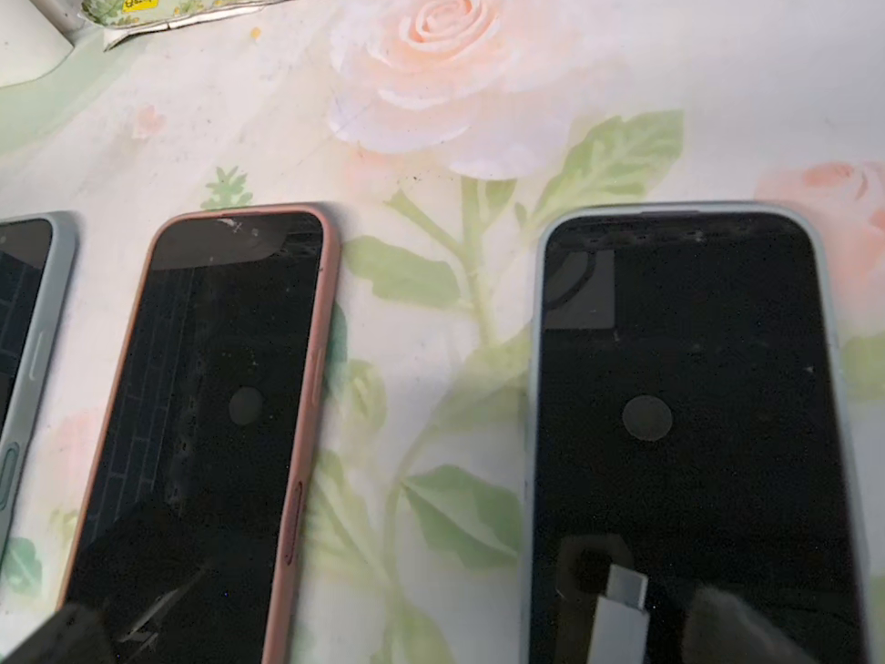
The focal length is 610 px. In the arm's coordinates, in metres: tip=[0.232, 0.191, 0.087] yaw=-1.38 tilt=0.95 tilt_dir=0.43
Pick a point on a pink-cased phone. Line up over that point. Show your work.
Pink-cased phone: at (283, 593)
Spot straight below the gripper: (475, 614)
Error right in the image ≈ -0.053 m
Error up in the image ≈ 0.004 m
Image right, in the arm's axes = (cos(yaw), sin(yaw)) = (cos(-1.38), sin(-1.38)) = (0.190, -0.982)
Image up, in the arm's axes = (-sin(yaw), cos(yaw)) = (0.982, 0.190)
Move = error right * image right + error up * image up = -0.053 * (0.190, -0.982) + 0.004 * (0.982, 0.190) = (-0.006, 0.053) m
Target = tip + move = (0.232, 0.191) + (-0.006, 0.053) = (0.226, 0.244) m
Length of the move = sqrt((-0.006)^2 + 0.053^2) = 0.053 m
Lined up before moving (within 0.02 m)? 0.053 >= 0.02, so no
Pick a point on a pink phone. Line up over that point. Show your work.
Pink phone: at (186, 540)
Spot straight below the gripper: (475, 614)
Error right in the image ≈ -0.085 m
Error up in the image ≈ 0.017 m
Image right, in the arm's axes = (cos(yaw), sin(yaw)) = (cos(-1.38), sin(-1.38)) = (0.190, -0.982)
Image up, in the arm's axes = (-sin(yaw), cos(yaw)) = (0.982, 0.190)
Move = error right * image right + error up * image up = -0.085 * (0.190, -0.982) + 0.017 * (0.982, 0.190) = (0.001, 0.087) m
Target = tip + move = (0.232, 0.191) + (0.001, 0.087) = (0.233, 0.278) m
Length of the move = sqrt(0.001^2 + 0.087^2) = 0.087 m
Lined up before moving (within 0.02 m)? 0.087 >= 0.02, so no
